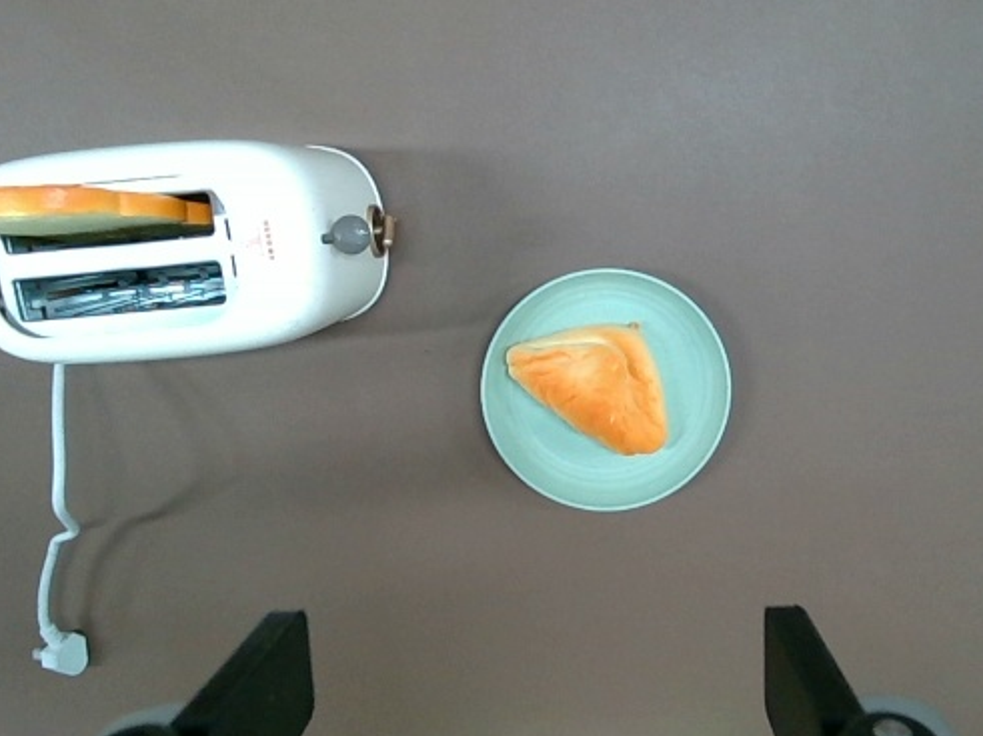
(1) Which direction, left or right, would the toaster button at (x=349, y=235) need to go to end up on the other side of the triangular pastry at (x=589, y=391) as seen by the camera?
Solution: right
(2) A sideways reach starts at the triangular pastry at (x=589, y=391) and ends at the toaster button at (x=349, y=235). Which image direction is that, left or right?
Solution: left
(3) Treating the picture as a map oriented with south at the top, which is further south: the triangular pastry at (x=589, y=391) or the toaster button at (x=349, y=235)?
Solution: the toaster button
